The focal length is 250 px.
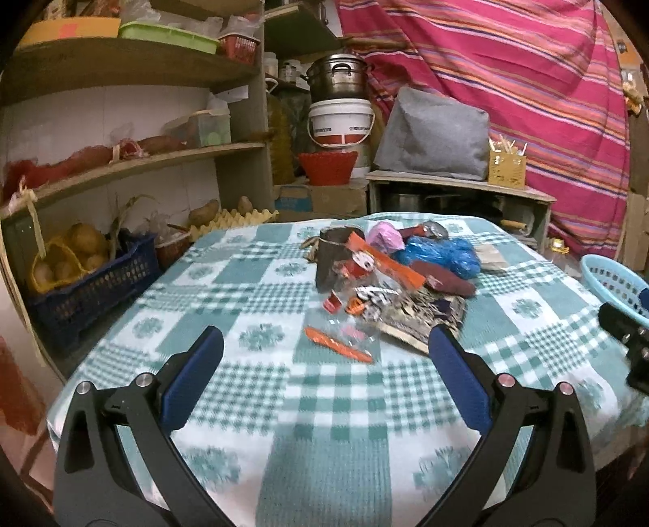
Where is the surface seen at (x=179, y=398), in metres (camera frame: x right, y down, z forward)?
(-0.049, 0.047, 0.064)

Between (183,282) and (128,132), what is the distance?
1.898 feet

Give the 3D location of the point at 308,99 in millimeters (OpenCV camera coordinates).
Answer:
(-80, -817, 1099)

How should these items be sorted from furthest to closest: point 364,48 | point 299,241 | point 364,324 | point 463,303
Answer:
point 364,48 → point 299,241 → point 463,303 → point 364,324

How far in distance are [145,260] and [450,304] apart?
0.586m

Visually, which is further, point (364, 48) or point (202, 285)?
point (364, 48)

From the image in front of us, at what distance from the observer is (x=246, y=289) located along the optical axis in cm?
33.7

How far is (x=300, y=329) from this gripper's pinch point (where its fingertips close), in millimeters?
135

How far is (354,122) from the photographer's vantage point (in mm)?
982

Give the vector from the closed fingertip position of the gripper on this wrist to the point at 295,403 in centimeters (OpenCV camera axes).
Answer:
(-2.2, 7.9, 4.1)

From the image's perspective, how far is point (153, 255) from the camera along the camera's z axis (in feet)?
1.589

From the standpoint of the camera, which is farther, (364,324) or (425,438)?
(364,324)

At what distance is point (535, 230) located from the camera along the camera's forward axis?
0.744 meters

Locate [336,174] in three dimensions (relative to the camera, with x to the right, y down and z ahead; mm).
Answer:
(43, -313, 903)

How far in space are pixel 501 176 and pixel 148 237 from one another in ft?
3.657

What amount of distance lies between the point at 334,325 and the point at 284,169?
932 mm

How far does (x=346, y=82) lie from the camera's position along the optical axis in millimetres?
900

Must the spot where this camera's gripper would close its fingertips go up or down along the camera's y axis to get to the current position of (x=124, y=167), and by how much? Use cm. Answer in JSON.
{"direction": "up", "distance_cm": 22.1}

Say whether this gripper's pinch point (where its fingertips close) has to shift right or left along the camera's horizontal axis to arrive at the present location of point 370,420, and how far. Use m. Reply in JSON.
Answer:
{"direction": "right", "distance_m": 0.034}

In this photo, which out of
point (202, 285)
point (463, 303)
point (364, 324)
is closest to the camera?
point (364, 324)

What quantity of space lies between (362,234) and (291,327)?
0.487ft

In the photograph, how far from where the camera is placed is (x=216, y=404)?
0.166 metres

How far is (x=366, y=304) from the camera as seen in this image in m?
0.221

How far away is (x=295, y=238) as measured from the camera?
1.676 ft

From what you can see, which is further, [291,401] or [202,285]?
[202,285]

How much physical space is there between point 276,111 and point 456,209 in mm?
908

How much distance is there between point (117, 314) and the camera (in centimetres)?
37.9
